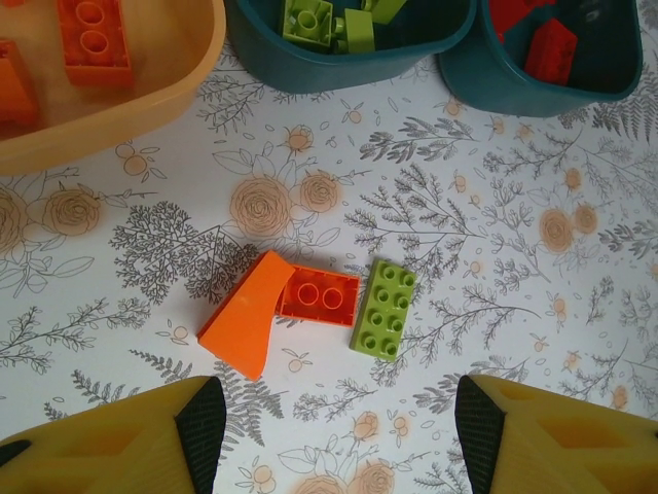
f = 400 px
### How long do you think the green brick near (x=382, y=316) is, in cm?
6.3

### What's the depth to the orange tub, in cm?
24.4

### If I'm looking through this camera, how far away is the green brick near (x=382, y=316), in cm?
26.6

### How much is the distance from the green brick near (x=382, y=316) to the orange tub near (x=175, y=36), in cm?
22.0

